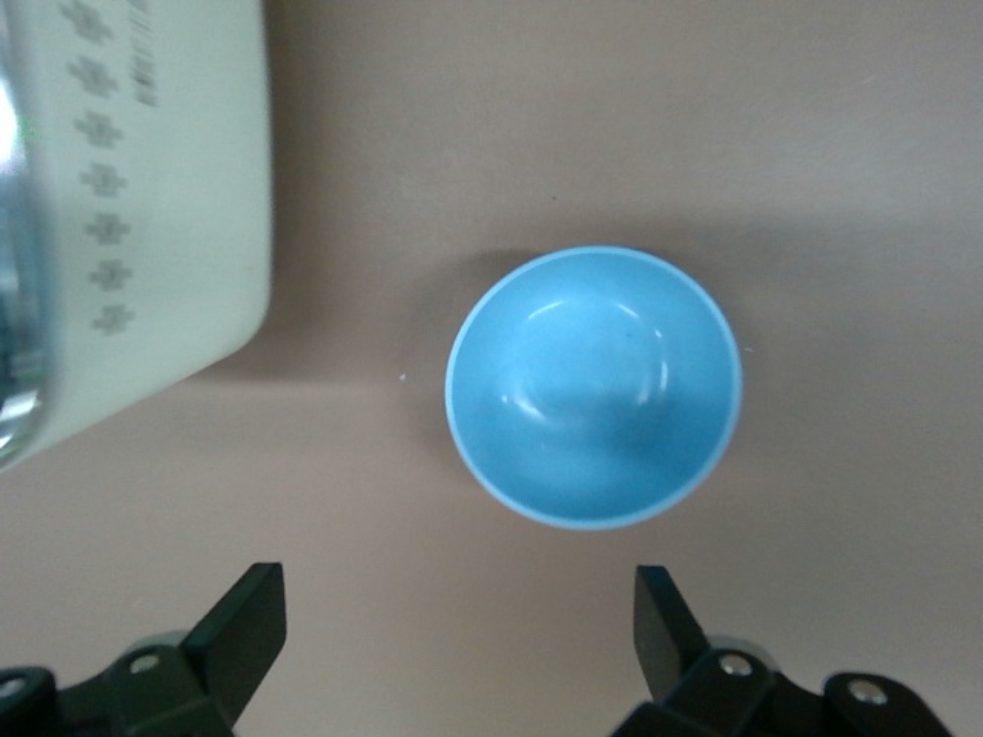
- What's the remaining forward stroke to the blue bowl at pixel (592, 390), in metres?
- 0.155 metres
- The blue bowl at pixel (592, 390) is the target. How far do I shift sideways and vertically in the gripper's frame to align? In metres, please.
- right: 0.061 metres, up: 0.041 metres
